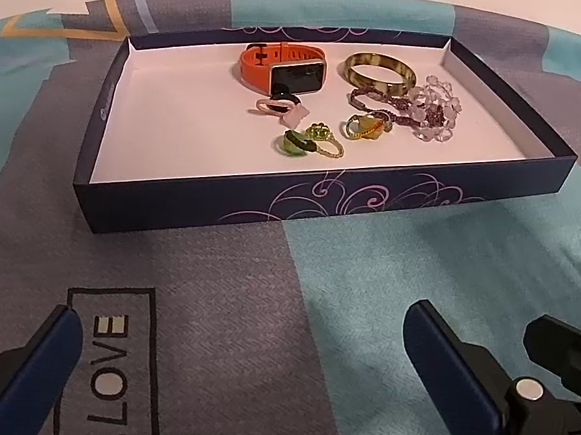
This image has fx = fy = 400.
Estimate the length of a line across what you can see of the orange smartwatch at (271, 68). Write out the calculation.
True size ≈ 6.3 cm
Edges: (239, 70), (325, 66)
Apparent size = √((325 − 239)² + (70 − 66)²) = 86 px
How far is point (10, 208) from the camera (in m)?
0.201
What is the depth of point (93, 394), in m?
0.131
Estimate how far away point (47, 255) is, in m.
0.179
